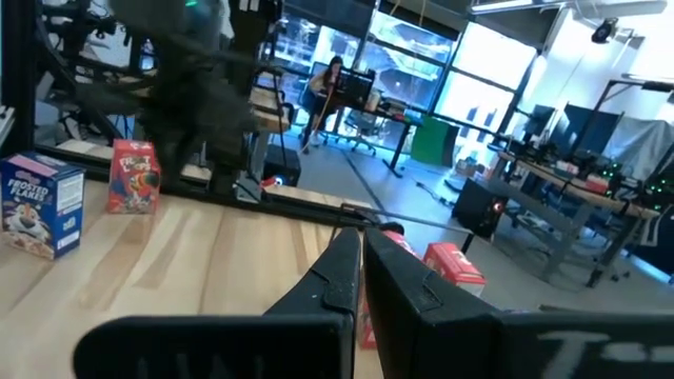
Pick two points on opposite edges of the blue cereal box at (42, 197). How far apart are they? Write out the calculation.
Actual span: about 13.0 cm
Opposite edges: (42, 155), (42, 256)
Span in the image = 256 - 155 = 101 px
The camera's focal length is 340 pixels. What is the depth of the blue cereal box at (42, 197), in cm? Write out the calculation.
Depth = focal length * actual span / span in the image = 340 * 13.0 / 101 = 43.8 cm
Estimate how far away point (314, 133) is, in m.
4.331
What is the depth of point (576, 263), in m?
3.428
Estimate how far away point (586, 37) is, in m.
4.369
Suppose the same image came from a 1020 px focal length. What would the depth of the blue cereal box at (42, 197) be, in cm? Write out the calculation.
Depth = focal length * actual span / span in the image = 1020 * 13.0 / 101 = 131.3 cm
